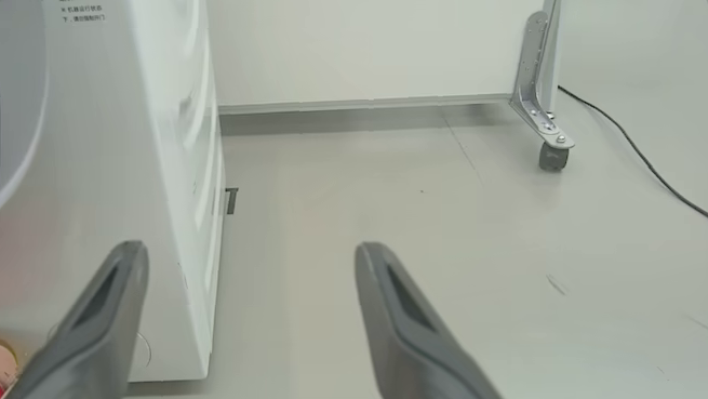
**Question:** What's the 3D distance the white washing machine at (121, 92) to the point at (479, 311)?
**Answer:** Approximately 20.6 inches

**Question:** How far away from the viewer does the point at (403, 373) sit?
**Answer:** Approximately 3.2 inches

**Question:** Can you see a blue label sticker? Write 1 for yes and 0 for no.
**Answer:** 0

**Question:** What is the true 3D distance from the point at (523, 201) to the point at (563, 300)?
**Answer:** Approximately 8.6 inches

